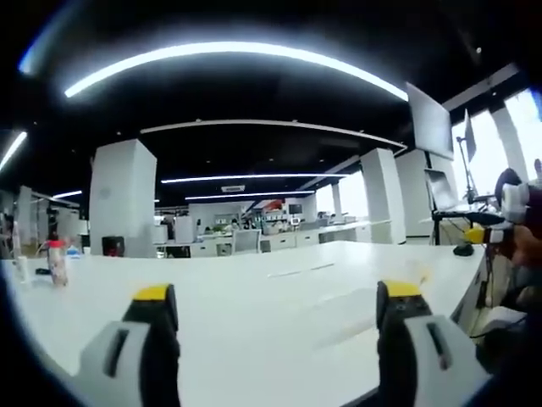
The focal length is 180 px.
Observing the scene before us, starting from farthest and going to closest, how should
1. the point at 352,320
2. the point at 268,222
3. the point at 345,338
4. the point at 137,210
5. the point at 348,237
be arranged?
the point at 268,222 > the point at 348,237 > the point at 137,210 > the point at 352,320 > the point at 345,338

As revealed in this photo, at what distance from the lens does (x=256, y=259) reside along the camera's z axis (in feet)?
3.342

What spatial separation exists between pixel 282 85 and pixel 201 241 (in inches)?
101.41

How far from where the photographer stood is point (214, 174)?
4953mm

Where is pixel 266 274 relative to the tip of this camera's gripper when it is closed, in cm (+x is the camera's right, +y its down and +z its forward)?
(-2.9, 23.9, 55.9)

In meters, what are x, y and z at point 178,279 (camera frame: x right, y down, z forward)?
(-0.393, 0.313, 0.607)

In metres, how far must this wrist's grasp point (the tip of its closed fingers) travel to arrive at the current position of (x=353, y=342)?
0.221

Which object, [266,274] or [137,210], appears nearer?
[266,274]

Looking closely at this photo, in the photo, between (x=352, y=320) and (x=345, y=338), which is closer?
(x=345, y=338)

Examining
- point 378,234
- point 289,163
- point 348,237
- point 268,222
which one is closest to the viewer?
point 348,237

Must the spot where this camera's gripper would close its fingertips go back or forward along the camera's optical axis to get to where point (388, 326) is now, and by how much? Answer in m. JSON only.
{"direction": "back", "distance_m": 0.069}

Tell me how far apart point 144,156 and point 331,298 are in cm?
366.8

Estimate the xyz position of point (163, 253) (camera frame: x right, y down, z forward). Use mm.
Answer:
(-1950, 887, 2632)

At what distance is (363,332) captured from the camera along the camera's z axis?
210 millimetres

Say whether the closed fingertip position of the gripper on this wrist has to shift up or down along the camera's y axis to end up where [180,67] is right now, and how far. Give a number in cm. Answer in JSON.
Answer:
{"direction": "up", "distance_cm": 170.1}

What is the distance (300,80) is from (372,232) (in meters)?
3.941

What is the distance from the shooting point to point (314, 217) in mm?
5777

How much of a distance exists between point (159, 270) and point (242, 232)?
65.69 inches

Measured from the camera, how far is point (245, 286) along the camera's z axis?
550 millimetres

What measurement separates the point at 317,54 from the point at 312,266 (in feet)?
6.470

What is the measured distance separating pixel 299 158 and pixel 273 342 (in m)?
4.735

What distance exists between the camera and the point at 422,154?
354.4cm

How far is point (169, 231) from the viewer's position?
2582 millimetres

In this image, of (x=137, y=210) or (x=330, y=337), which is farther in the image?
(x=137, y=210)

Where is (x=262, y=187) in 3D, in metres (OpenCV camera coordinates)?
(-0.416, -0.522, 6.179)

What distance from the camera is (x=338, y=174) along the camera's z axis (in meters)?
5.640

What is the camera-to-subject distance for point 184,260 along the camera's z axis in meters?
1.023
